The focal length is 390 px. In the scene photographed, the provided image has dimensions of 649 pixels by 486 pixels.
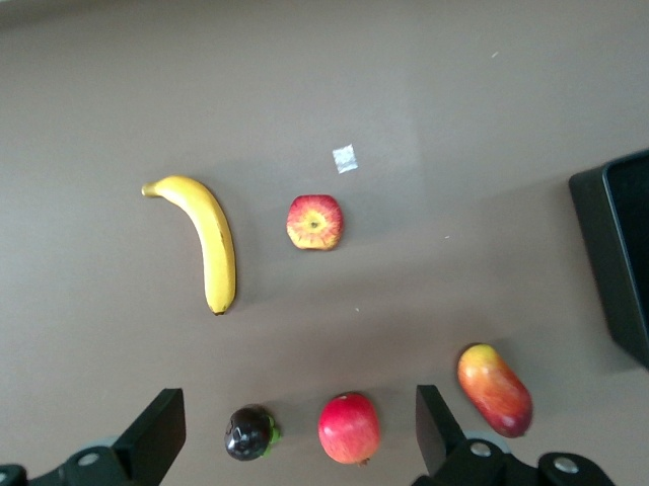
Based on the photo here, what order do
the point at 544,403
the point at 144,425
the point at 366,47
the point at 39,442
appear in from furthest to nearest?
the point at 39,442 > the point at 544,403 > the point at 366,47 > the point at 144,425

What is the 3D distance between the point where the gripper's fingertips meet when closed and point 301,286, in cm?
34.9

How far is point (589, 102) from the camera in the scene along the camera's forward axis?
46.2 centimetres

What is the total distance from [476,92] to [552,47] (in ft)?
0.33

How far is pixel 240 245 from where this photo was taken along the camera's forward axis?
512 millimetres

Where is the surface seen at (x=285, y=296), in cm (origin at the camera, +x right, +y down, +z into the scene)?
(-5.5, 6.4, 51.5)

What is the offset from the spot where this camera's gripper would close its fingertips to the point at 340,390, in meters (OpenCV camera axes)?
(0.027, 0.129, 0.360)

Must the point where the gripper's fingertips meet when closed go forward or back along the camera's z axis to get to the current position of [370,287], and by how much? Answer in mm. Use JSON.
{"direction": "forward", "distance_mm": 341}

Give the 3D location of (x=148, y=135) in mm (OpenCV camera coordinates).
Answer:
(-231, -145, 504)

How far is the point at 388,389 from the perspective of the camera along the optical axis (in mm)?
519

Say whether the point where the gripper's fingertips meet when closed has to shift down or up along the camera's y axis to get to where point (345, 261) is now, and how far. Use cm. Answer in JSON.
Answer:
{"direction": "up", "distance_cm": 4.4}

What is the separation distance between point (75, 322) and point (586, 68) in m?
0.73

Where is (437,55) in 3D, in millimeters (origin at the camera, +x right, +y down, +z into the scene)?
(132, -231, 468)

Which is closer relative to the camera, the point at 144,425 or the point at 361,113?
the point at 144,425

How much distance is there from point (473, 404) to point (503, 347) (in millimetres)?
86

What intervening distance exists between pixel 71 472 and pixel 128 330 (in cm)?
48.9

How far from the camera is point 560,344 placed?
0.50 m

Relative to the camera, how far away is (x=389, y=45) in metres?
0.47

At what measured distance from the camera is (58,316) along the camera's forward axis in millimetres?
541

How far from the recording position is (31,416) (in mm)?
561

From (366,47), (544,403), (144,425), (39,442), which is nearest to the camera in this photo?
(144,425)

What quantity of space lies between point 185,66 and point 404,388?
19.71 inches

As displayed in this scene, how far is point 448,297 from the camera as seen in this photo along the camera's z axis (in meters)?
0.50

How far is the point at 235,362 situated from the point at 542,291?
16.08 inches

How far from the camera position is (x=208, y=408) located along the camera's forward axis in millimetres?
541

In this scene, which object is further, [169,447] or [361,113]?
[361,113]

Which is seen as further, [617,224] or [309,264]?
[309,264]
